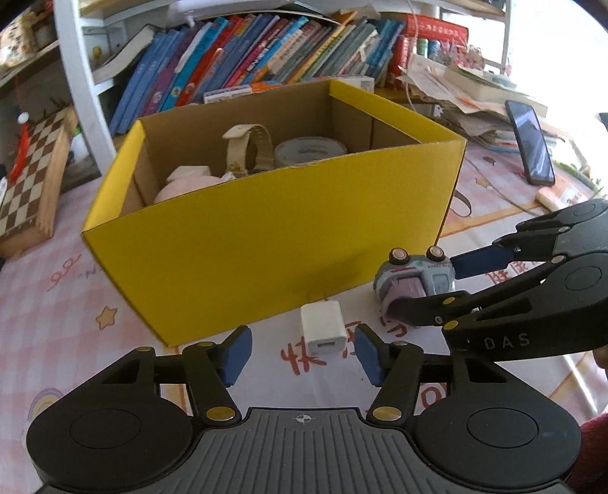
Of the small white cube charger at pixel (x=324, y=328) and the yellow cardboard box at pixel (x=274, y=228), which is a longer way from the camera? The small white cube charger.
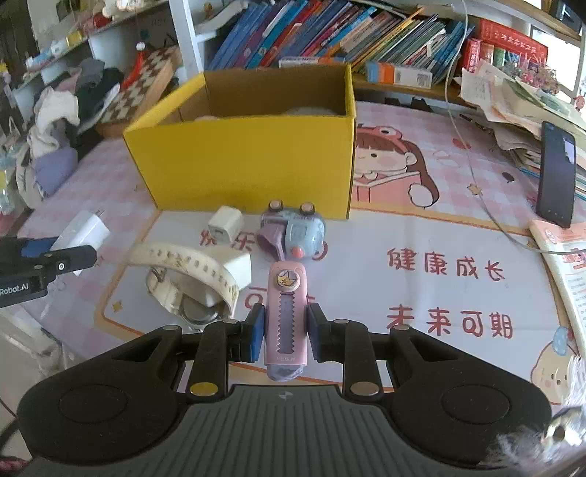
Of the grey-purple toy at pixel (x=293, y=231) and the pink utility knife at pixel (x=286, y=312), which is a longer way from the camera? The grey-purple toy.
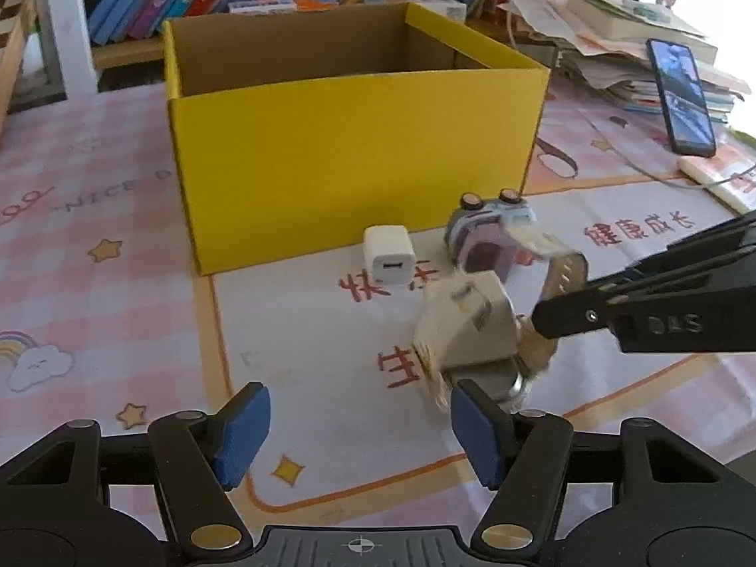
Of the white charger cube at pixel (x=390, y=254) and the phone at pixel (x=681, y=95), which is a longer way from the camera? The phone.
